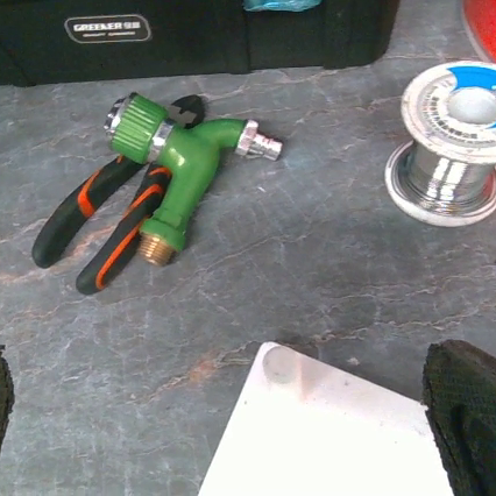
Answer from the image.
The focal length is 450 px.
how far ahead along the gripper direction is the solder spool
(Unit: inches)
5.7 inches

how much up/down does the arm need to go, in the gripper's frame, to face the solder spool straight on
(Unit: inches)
0.7 inches up

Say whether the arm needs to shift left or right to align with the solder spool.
Right

